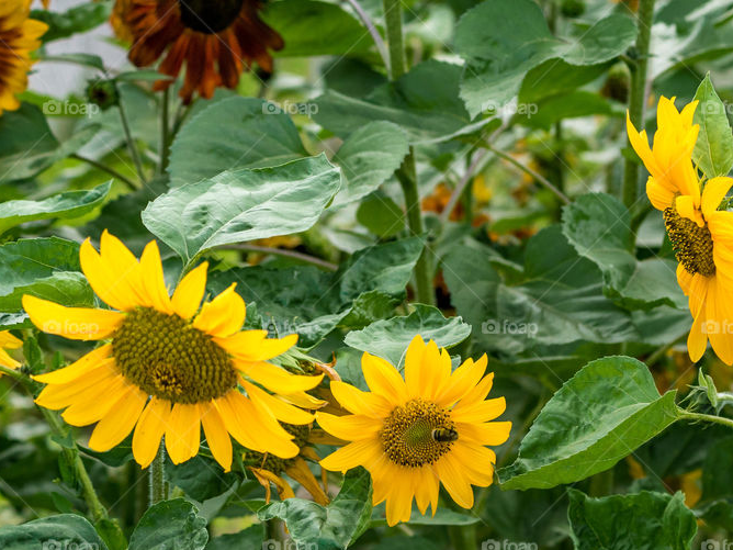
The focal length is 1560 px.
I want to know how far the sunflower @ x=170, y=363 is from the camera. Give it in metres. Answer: 0.730 m.
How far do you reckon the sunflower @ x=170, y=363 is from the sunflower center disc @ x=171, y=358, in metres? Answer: 0.004 m.
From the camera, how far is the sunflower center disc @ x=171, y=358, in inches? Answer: 28.7 in.
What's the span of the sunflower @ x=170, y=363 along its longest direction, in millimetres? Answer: 145 mm.
